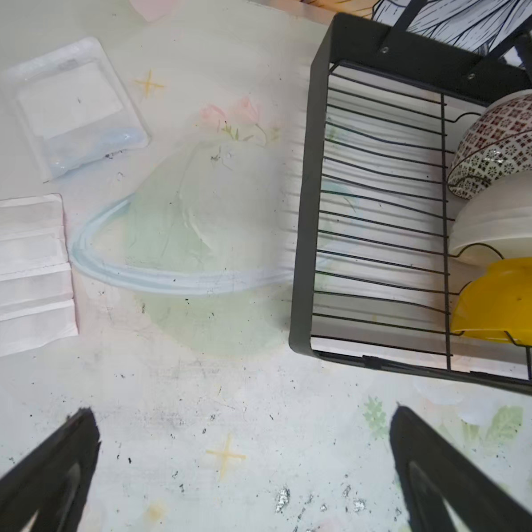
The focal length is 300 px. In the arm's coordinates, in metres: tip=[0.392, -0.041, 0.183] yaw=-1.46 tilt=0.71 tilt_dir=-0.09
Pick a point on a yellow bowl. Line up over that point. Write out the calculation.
Yellow bowl: pixel (530, 298)
Going straight down, the gripper lands at: (209, 368)
Error right in the picture ~ 0.226 m
Error up in the picture ~ 0.048 m
Picture right, in the arm's axes = (cos(yaw), sin(yaw)) = (cos(-1.46), sin(-1.46)) = (0.111, -0.994)
Picture up, in the arm's axes = (-sin(yaw), cos(yaw)) = (0.994, 0.111)
Move = error right * picture right + error up * picture up = 0.226 * (0.111, -0.994) + 0.048 * (0.994, 0.111) = (0.073, -0.219) m
Goal = tip + move = (0.392, -0.041) + (0.073, -0.219) = (0.465, -0.260) m
Distance to move = sqrt(0.073**2 + (-0.219)**2) = 0.231 m
Lined up before moving (within 0.02 m)? 0.231 >= 0.02, so no
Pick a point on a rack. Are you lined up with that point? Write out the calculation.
Rack: pixel (396, 102)
Going straight down, the gripper lands at: (209, 368)
Error right in the picture ~ 0.198 m
Error up in the picture ~ 0.256 m
Picture right, in the arm's axes = (cos(yaw), sin(yaw)) = (cos(-1.46), sin(-1.46)) = (0.111, -0.994)
Picture up, in the arm's axes = (-sin(yaw), cos(yaw)) = (0.994, 0.111)
Move = error right * picture right + error up * picture up = 0.198 * (0.111, -0.994) + 0.256 * (0.994, 0.111) = (0.276, -0.168) m
Goal = tip + move = (0.392, -0.041) + (0.276, -0.168) = (0.668, -0.209) m
Distance to move = sqrt(0.276**2 + (-0.168)**2) = 0.323 m
Lined up (within 0.02 m)? 0.323 >= 0.02, so no
